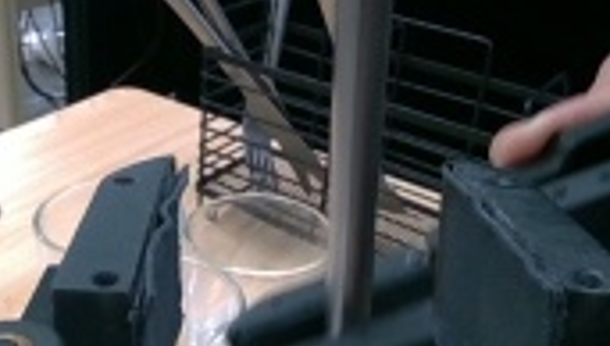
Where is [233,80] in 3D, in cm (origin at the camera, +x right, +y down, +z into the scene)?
(-4.5, -5.8, 47.9)

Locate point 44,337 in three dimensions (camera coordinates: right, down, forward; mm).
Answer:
(-24, 15, 69)

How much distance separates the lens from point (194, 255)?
35.2cm

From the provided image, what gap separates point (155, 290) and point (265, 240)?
0.33m

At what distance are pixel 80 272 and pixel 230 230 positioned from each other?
13.23 inches

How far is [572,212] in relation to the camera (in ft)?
0.52

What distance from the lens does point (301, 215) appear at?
403 mm

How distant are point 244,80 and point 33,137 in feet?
0.79

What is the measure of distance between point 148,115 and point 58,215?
309 mm

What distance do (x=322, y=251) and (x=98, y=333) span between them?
330 mm

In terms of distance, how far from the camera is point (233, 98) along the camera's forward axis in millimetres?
510

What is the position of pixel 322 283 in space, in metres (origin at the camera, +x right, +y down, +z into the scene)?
(0.003, 0.021, 0.145)

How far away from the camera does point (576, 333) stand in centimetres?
7.3

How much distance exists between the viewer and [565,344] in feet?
0.24

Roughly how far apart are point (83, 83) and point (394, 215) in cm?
129.4

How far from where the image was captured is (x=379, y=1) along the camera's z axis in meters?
0.11

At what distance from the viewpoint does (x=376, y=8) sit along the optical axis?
0.359 feet

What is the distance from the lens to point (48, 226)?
1.213 ft
